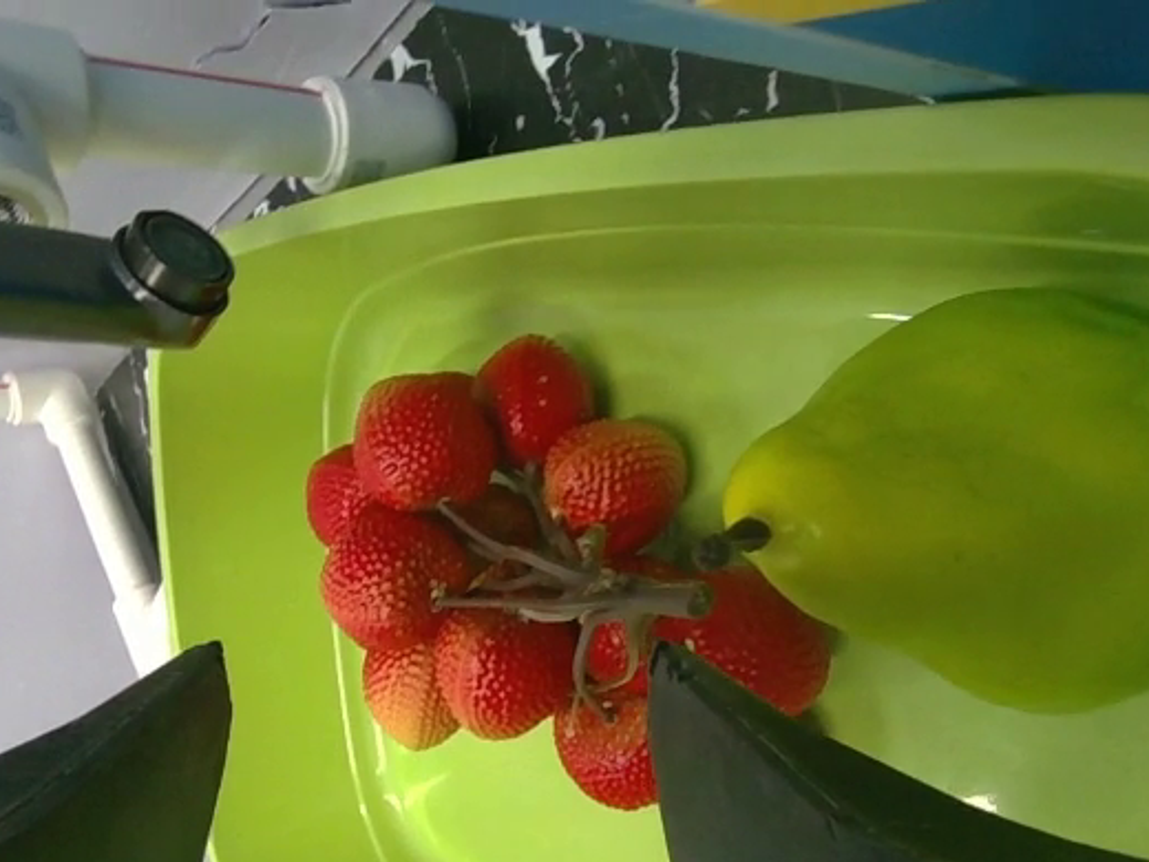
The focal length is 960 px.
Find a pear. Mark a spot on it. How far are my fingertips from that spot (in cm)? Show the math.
Where the fingertips would meet: pixel (399, 654), depth ≈ 14.9 cm
Pear: pixel (1017, 502), depth ≈ 12.9 cm
Ahead = object depth - fingertip depth = 12.9 - 14.9 = -2.0 cm
Right of the fingertips ≈ 8.5 cm
Down from the fingertips ≈ -2.3 cm
Straight-line distance = √(ahead² + right² + down²) = √((-2.0)² + 8.5² + (-2.3)²) = 9.0 cm
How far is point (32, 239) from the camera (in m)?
0.185
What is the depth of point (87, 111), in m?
0.225
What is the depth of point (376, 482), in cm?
24.7
